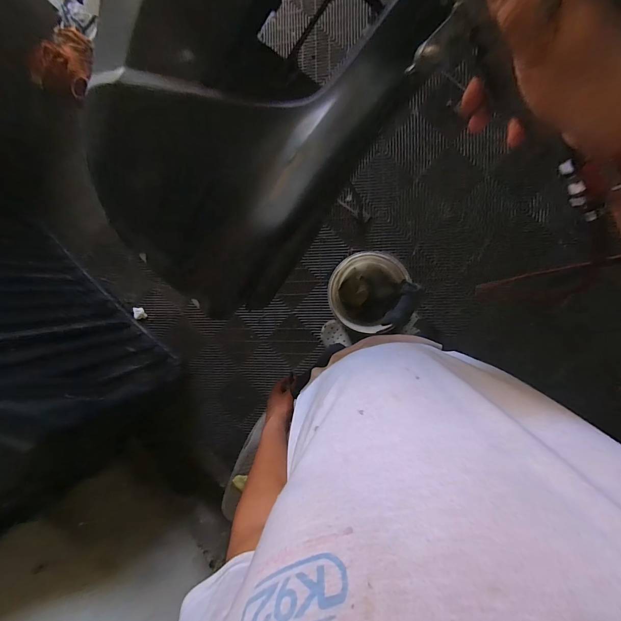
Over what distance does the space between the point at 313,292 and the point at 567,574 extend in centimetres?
135.7

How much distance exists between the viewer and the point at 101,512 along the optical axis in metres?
1.375

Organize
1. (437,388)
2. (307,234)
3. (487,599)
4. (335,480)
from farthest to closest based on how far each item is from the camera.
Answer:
(307,234) > (437,388) > (335,480) > (487,599)

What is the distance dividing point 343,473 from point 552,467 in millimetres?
156

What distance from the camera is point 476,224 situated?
50.67 inches

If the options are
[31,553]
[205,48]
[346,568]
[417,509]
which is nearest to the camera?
[346,568]

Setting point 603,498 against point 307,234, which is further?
point 307,234

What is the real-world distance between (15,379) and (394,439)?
1.425 m

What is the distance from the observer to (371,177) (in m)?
1.347

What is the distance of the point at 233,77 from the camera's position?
1.585ft

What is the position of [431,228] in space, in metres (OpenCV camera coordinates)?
(0.525, -0.356, 1.371)

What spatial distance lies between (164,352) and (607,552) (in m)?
1.678

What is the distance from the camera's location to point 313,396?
1.575 ft

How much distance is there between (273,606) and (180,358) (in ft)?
5.169

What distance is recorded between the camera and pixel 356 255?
1.160 m

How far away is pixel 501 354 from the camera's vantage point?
100.9cm

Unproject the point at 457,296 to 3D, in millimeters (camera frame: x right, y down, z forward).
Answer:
(637, -61, 1367)

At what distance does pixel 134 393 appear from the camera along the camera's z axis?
1511 mm

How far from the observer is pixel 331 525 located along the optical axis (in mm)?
227

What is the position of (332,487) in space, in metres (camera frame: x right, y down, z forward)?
(0.018, 0.145, 0.258)

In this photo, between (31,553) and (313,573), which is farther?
(31,553)

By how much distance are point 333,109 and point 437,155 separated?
3.391 ft

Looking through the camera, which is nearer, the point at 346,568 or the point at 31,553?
the point at 346,568
